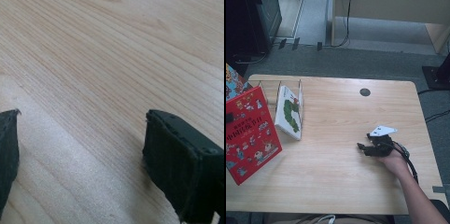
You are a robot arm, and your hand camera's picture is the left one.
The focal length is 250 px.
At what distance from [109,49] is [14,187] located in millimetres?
92

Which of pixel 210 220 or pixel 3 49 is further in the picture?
pixel 3 49

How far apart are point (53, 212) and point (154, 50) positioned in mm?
104

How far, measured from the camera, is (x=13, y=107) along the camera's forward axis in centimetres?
11.5

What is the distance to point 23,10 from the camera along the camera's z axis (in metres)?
0.15

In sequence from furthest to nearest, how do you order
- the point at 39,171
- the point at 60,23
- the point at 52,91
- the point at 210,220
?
the point at 60,23, the point at 52,91, the point at 39,171, the point at 210,220

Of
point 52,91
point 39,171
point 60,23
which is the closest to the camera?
point 39,171

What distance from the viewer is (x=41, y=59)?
133 mm

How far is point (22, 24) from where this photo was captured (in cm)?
14.6

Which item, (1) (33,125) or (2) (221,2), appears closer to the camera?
(1) (33,125)

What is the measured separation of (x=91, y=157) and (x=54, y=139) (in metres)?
0.02

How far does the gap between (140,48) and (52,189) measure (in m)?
0.10

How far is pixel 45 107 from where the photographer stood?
0.12 metres

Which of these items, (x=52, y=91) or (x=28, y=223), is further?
(x=52, y=91)

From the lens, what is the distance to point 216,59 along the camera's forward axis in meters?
0.15

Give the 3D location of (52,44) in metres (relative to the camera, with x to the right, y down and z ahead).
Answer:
(-0.035, -0.040, 0.141)

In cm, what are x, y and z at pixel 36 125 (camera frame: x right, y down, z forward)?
(-3.6, 0.6, 11.2)

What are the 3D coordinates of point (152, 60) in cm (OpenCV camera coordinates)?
(2.1, -2.9, 14.5)

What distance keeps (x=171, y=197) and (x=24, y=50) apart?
0.11m

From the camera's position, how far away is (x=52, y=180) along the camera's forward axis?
0.329 feet

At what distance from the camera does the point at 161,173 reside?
86 mm

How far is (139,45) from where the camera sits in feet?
0.49

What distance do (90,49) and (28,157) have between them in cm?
7.3
